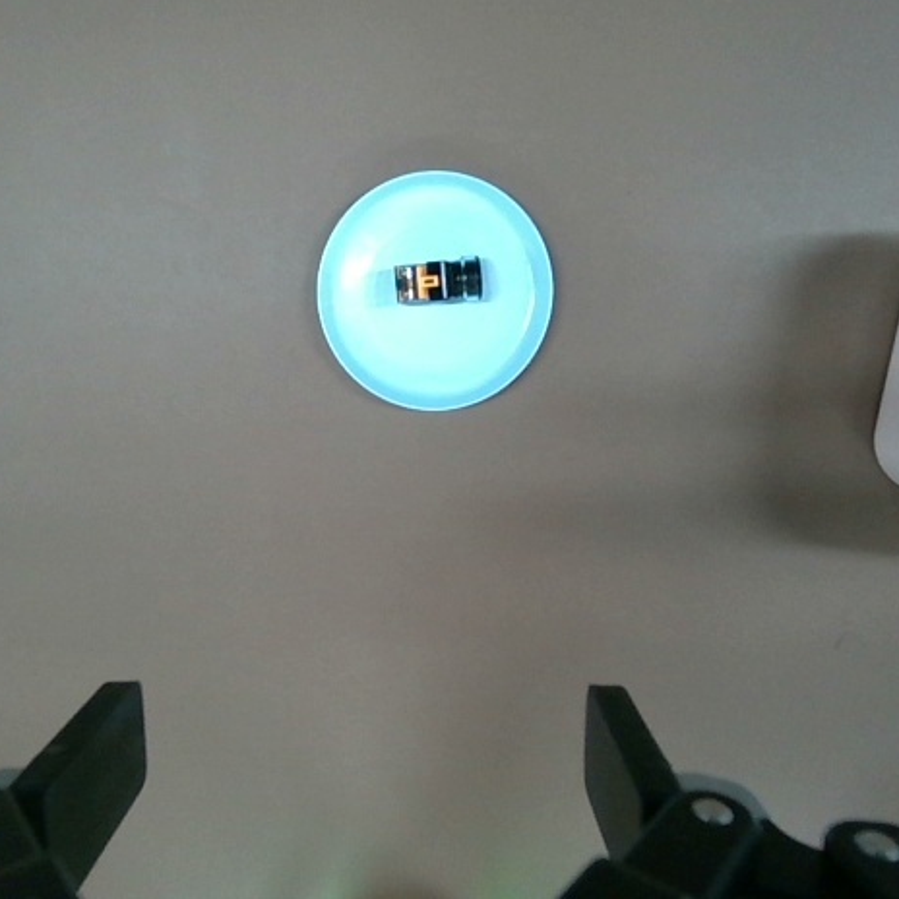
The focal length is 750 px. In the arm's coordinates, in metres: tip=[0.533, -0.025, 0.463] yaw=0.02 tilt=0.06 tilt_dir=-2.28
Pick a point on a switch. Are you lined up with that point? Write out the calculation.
Switch: at (436, 281)
Where the gripper would land: (424, 441)
Gap right in the picture ~ 0.014 m
Gap up in the picture ~ 0.128 m
Picture right, in the arm's axes = (cos(yaw), sin(yaw)) = (cos(0.02), sin(0.02)) = (1.000, 0.020)
Picture up, in the arm's axes = (-sin(yaw), cos(yaw)) = (-0.020, 1.000)
Move = gap right * picture right + gap up * picture up = 0.014 * (1.000, 0.020) + 0.128 * (-0.020, 1.000) = (0.011, 0.128) m
New position = tip + move = (0.533, -0.025) + (0.011, 0.128) = (0.544, 0.103) m
Distance to move = sqrt(0.011**2 + 0.128**2) = 0.128 m
Lined up (within 0.02 m)? 0.128 >= 0.02, so no
